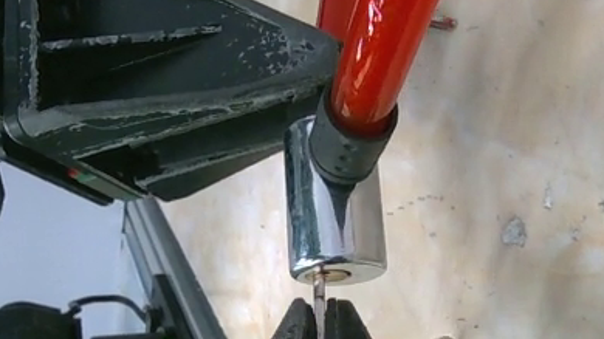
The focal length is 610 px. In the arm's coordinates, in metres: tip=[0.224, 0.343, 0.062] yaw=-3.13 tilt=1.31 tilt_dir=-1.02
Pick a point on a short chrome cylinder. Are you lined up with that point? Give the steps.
Short chrome cylinder: pixel (335, 220)
Going straight down, the gripper lands at: (484, 306)
Offset right in the picture ≈ 0.012 m, after correcting for the viewing angle (in raw pixels, the point is left of the landing spot)
Offset up in the picture ≈ 0.020 m
Picture right, in the arm's axes = (cos(yaw), sin(yaw)) = (cos(-3.13), sin(-3.13)) = (-1.000, -0.012)
Picture up, in the arm's axes = (-sin(yaw), cos(yaw)) = (0.012, -1.000)
Move = offset right × picture right + offset up × picture up = 0.012 × (-1.000, -0.012) + 0.020 × (0.012, -1.000) = (-0.012, -0.020) m
Target = tip + move = (0.224, 0.343) + (-0.012, -0.020) = (0.212, 0.323) m
Length of the move = √((-0.012)² + (-0.020)²) = 0.023 m
Lined up (within 0.02 m)? 0.023 ≥ 0.02, so no
